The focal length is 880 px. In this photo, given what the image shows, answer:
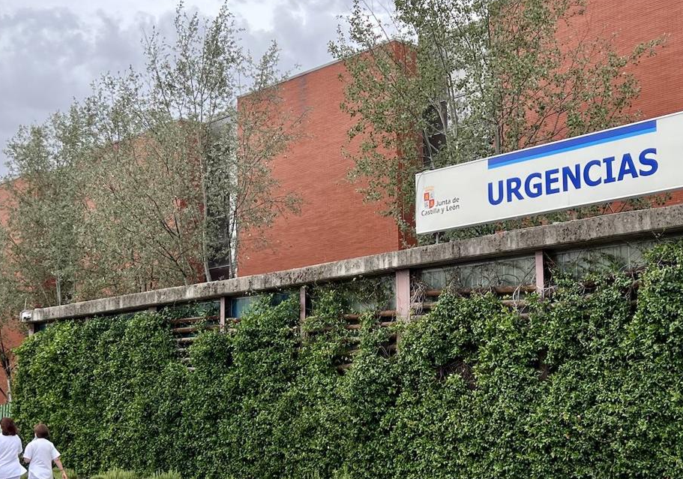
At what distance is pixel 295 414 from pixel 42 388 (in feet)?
27.5

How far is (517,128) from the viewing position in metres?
20.9

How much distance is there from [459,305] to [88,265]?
2099 centimetres

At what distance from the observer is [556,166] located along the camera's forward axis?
40.1 ft

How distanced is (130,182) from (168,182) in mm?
1069

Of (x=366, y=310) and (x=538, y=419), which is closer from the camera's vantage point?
(x=538, y=419)

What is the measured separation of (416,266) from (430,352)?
1464mm

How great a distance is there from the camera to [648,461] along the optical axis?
9946 mm

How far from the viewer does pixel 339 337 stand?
14.3 meters

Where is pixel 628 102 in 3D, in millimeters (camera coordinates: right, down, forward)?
(7309, -3483, 22309)

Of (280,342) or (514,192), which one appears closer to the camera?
(514,192)

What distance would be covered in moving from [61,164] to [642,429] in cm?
2709

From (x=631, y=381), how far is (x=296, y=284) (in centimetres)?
673

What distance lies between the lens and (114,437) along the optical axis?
59.9ft

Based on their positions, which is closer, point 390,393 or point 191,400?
point 390,393

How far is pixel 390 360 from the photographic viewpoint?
43.5ft

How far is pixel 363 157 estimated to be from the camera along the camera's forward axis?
80.5ft

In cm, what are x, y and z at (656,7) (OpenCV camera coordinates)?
(865, -635, 2410)

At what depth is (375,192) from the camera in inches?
937

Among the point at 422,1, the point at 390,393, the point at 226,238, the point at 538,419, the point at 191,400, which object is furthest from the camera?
the point at 226,238

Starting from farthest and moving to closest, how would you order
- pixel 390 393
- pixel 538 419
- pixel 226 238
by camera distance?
pixel 226 238, pixel 390 393, pixel 538 419

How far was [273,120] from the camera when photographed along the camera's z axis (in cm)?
2778

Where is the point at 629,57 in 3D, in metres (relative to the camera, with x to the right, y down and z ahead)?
(7.40, -4.68, 22.57)
